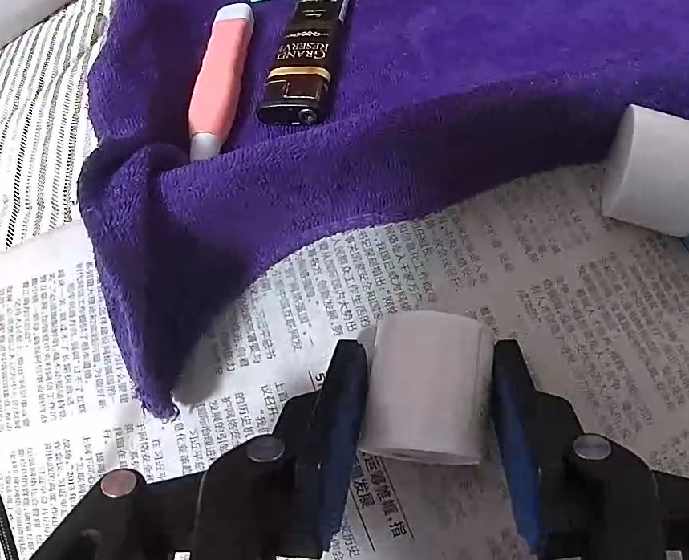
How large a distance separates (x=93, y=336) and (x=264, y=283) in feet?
0.199

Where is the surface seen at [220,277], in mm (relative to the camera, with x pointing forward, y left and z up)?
(137, 35, 0)

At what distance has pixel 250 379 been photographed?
13.4 centimetres

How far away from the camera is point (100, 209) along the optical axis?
105mm

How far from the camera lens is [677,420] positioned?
4.27 inches

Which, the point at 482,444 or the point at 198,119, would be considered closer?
the point at 482,444

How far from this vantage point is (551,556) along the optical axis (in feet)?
0.216

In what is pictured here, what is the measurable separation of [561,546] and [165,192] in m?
0.114

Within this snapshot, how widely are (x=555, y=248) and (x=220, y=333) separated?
0.102 metres

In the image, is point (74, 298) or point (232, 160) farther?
point (74, 298)

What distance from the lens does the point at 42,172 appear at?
18.3 centimetres

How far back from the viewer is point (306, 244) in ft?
0.482

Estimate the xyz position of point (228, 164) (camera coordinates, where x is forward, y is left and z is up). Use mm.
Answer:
(117, 29, 28)

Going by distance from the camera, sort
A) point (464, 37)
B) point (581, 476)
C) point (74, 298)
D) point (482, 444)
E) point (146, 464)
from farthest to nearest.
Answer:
point (464, 37) → point (74, 298) → point (146, 464) → point (482, 444) → point (581, 476)

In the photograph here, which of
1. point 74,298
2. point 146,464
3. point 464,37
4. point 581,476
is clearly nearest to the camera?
point 581,476

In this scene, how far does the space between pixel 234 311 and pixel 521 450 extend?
0.295ft

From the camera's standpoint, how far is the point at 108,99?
0.139 m

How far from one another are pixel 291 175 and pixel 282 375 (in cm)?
5.3

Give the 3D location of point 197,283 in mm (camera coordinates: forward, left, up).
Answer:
(131, 40, -2)

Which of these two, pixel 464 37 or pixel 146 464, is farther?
pixel 464 37

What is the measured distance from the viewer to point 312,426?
0.092 m

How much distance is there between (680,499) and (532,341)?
67 mm

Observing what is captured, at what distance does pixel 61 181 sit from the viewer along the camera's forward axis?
0.179 m
